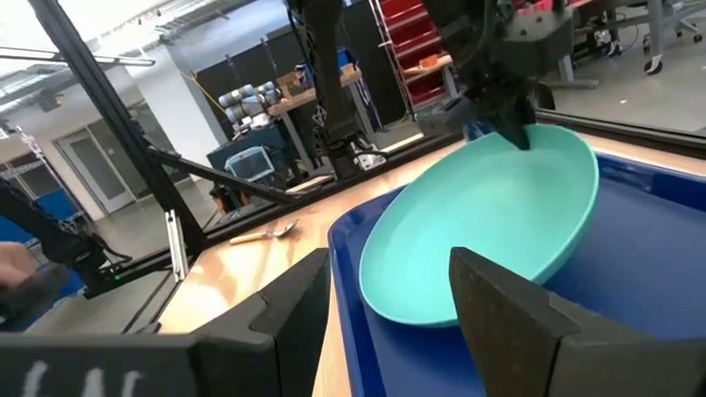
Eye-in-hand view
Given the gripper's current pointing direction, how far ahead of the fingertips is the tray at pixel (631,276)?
14.1 centimetres
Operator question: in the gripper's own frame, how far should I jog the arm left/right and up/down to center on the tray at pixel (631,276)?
20.5 centimetres to the right; 9.6 centimetres down
